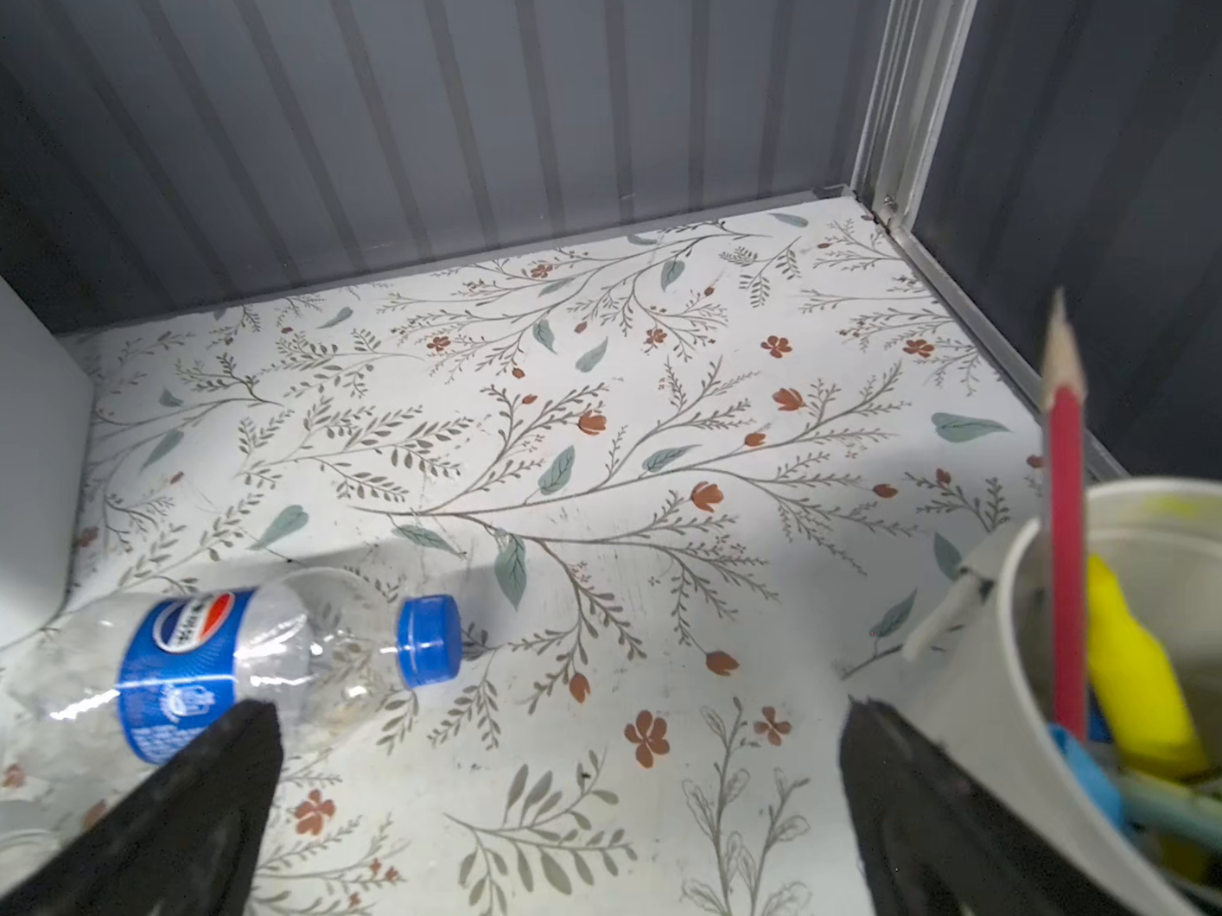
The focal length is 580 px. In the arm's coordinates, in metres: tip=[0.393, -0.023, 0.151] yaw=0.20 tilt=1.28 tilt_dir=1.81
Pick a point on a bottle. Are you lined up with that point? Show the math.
Bottle: at (145, 664)
Going straight down, the gripper lands at: (612, 890)
Offset right in the image ≈ -0.156 m
Offset up in the image ≈ 0.055 m
Image right, in the arm's axes = (cos(yaw), sin(yaw)) = (cos(0.20), sin(0.20)) = (0.980, 0.199)
Image up, in the arm's axes = (-sin(yaw), cos(yaw)) = (-0.199, 0.980)
Move = offset right × image right + offset up × image up = -0.156 × (0.980, 0.199) + 0.055 × (-0.199, 0.980) = (-0.164, 0.023) m
Goal = tip + move = (0.393, -0.023) + (-0.164, 0.023) = (0.229, 0.000) m
Distance to move = √((-0.164)² + 0.023²) = 0.166 m
Lined up (within 0.02 m)? 0.166 ≥ 0.02, so no
